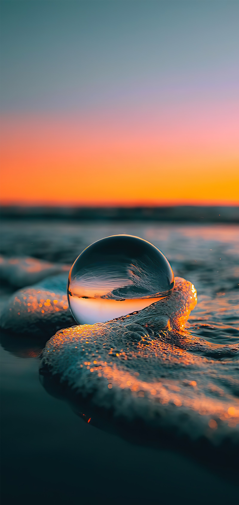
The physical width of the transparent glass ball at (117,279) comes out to 7.9 centimetres.
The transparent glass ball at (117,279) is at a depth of 30.6 centimetres.
